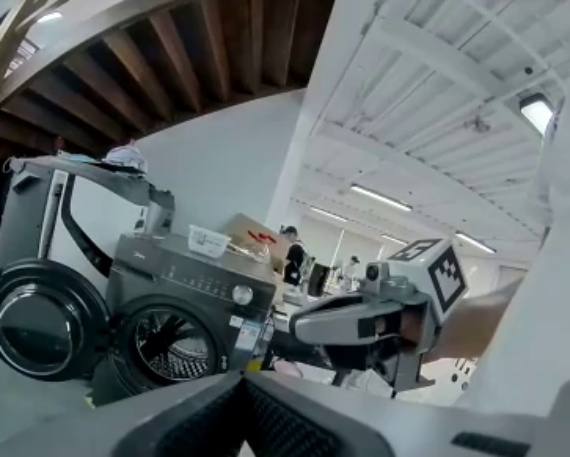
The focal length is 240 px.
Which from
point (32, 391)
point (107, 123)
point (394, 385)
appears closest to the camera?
point (394, 385)

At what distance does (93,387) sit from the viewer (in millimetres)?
669

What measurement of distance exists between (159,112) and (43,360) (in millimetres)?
2054

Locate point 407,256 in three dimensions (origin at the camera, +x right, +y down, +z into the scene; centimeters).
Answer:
(13.0, 2.8, 24.5)

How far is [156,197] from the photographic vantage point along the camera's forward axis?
5.154 ft

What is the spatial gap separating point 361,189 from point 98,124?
12.168 feet

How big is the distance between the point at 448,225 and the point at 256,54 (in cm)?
474.6

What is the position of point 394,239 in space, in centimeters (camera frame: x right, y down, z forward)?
(238.3, 21.0, 508.5)

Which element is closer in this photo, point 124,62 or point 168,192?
point 124,62

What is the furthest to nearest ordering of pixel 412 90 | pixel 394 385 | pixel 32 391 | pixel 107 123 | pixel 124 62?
1. pixel 412 90
2. pixel 107 123
3. pixel 124 62
4. pixel 32 391
5. pixel 394 385

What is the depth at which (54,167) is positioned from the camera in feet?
2.382

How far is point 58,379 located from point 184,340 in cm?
68.8

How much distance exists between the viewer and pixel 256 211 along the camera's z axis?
222.0cm

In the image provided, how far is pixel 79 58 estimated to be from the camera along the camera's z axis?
919 mm

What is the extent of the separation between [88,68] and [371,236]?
520.5cm

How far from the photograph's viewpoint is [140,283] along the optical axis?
0.699 m

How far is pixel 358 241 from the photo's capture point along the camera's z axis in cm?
505.5

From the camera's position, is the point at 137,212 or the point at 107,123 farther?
the point at 107,123

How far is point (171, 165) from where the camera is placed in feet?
6.775

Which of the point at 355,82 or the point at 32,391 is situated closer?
the point at 32,391

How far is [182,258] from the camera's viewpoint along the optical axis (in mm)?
719

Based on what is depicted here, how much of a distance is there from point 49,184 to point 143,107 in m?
1.377

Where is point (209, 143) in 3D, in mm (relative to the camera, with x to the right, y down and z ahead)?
(-689, -820, 2124)
